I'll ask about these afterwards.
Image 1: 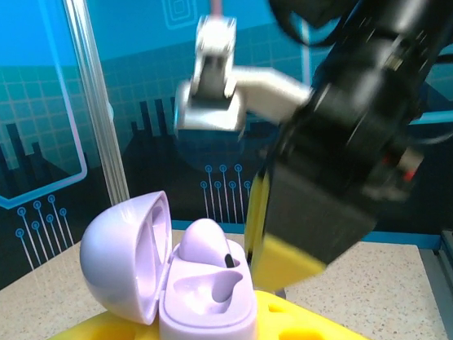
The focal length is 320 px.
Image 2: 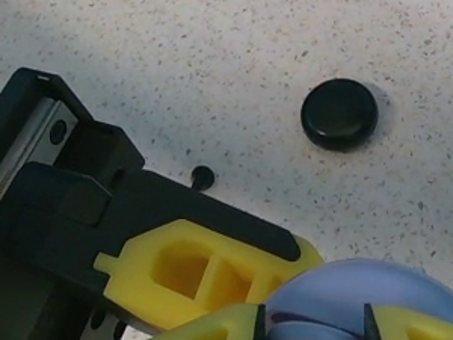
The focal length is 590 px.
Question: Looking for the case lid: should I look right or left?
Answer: right

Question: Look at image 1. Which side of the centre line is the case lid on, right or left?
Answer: left

